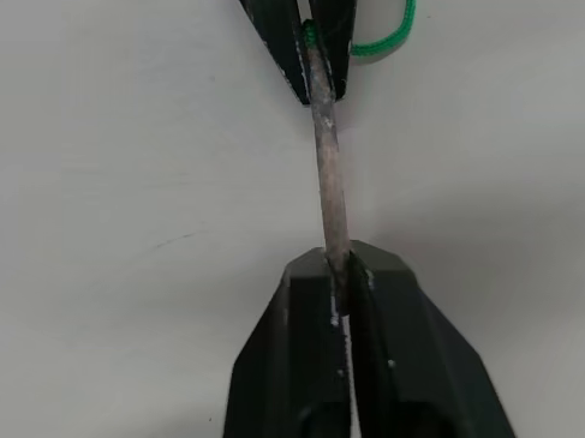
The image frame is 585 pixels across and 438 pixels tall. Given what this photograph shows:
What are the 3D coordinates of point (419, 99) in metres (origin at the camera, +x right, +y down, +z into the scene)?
(0.029, -0.027, 0.107)

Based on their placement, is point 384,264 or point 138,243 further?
point 138,243

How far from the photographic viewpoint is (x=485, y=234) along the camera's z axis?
10.4 cm

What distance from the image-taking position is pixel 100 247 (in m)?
0.11

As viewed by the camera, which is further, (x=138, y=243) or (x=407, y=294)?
(x=138, y=243)

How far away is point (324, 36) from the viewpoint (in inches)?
3.63

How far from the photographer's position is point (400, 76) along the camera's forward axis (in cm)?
10.8

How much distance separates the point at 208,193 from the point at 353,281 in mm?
46

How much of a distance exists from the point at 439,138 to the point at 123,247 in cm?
7.9

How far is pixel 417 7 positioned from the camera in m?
0.11

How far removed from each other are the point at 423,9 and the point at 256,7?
0.141 feet

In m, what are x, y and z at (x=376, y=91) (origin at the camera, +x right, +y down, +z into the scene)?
(0.019, -0.029, 0.107)

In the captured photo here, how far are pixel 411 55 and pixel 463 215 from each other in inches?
1.51

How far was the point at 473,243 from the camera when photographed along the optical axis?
10.3 cm

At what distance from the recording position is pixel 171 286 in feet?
0.36

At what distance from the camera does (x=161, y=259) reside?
11.2 cm

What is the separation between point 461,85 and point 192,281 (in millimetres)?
77

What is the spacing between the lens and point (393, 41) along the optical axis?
0.354 ft

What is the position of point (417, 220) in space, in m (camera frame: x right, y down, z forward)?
(0.028, 0.000, 0.104)

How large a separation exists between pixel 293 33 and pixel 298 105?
2.3 cm

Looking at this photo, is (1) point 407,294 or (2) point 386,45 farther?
(2) point 386,45
